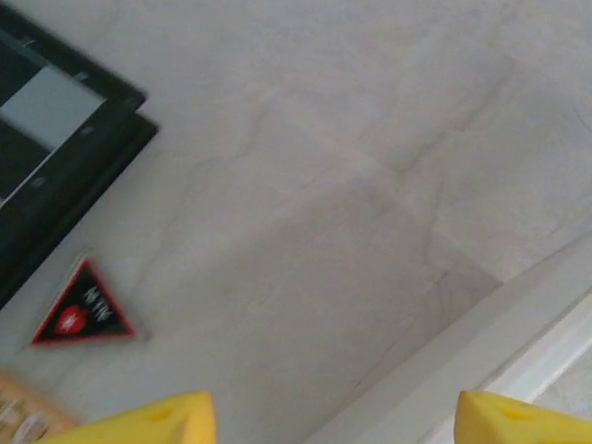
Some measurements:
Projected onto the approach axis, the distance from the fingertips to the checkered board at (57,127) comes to 19.5 cm.
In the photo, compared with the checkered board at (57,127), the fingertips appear lower.
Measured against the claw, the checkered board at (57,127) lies left.
